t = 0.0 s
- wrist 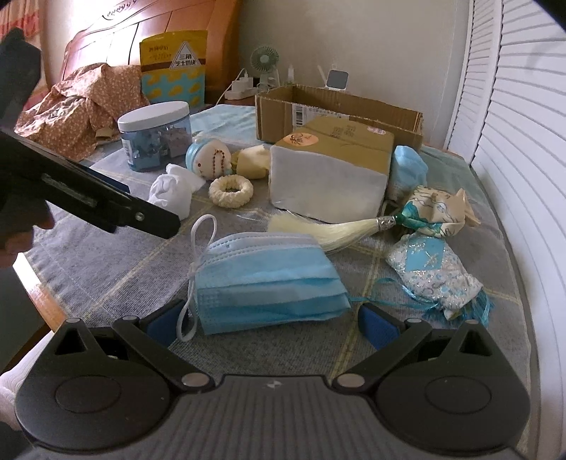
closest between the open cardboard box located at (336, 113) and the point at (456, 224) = point at (456, 224)
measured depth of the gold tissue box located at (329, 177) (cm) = 19.4
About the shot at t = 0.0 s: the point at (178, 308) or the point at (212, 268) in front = point at (178, 308)
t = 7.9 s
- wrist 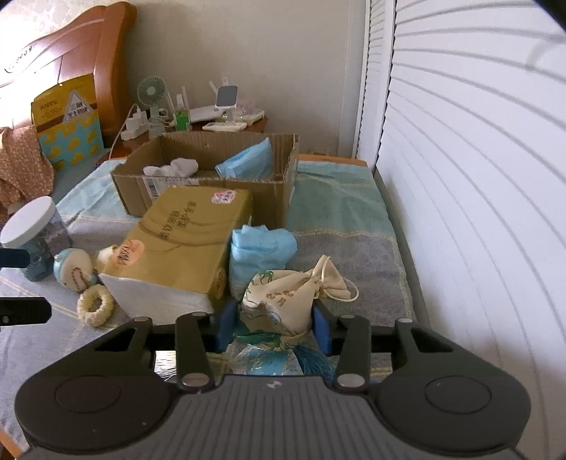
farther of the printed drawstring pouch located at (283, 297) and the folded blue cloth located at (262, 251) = folded blue cloth
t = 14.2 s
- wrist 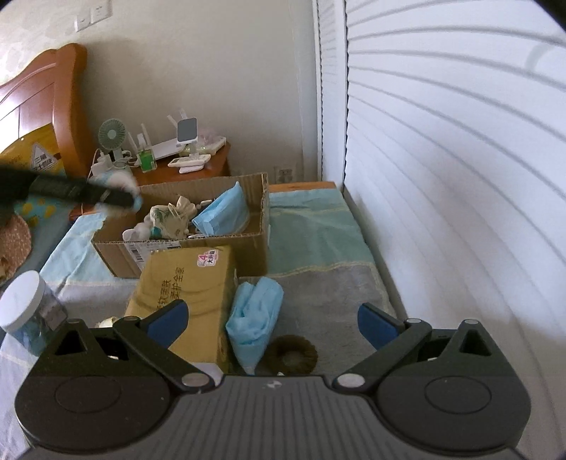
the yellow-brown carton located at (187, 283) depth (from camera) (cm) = 22.7
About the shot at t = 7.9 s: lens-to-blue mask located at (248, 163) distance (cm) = 30.9
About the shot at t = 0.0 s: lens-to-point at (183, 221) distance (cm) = 22.2
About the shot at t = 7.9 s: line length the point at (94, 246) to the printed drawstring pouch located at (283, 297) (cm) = 28.4
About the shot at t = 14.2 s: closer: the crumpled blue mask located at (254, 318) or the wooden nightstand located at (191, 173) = crumpled blue mask
